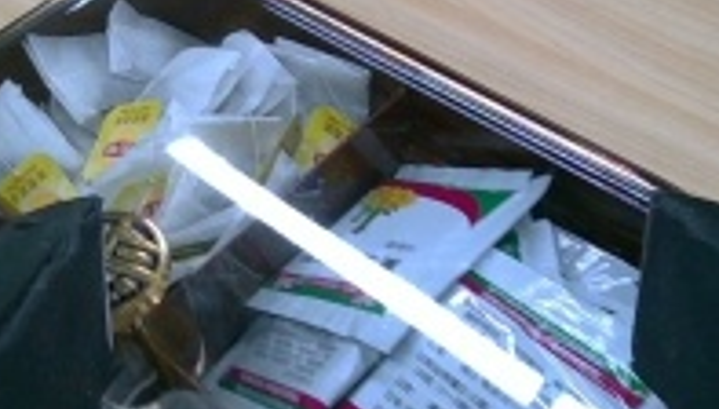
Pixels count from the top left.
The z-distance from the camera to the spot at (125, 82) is twenty-nine centimetres.
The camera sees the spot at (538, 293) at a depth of twenty-two centimetres.
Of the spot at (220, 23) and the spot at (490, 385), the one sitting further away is the spot at (220, 23).
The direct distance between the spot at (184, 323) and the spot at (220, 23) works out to thirteen centimetres.
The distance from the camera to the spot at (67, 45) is twenty-nine centimetres.
